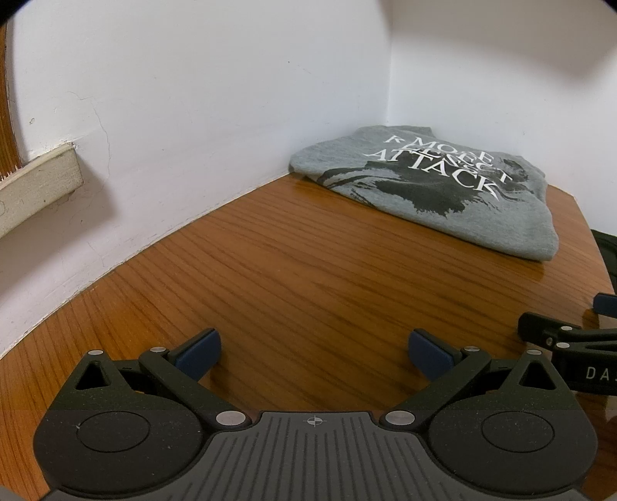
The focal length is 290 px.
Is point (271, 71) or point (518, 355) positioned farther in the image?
point (271, 71)

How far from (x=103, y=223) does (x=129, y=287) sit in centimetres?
6.7

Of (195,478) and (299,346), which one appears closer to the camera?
(195,478)

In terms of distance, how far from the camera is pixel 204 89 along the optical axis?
0.244 meters

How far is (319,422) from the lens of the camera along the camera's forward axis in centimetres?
5.8

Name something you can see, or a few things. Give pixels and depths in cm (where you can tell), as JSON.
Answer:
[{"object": "white walls", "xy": [193, 96], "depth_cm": 23.7}, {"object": "pale ledge", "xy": [38, 177]}]

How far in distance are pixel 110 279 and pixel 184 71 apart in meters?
0.214

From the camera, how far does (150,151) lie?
0.745 ft

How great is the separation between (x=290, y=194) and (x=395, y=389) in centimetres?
25.7

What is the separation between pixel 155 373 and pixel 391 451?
0.072 metres

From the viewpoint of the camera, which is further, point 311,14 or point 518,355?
point 311,14

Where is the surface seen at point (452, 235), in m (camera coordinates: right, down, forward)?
(0.136, -0.025, 0.257)

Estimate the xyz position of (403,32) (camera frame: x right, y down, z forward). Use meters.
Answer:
(0.187, -0.477, 0.435)

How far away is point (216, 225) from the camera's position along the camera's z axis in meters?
0.288

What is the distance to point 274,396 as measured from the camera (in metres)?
0.141

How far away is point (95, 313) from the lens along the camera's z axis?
19.1 centimetres

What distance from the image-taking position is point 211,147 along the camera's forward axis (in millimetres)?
285

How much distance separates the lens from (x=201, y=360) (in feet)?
0.396
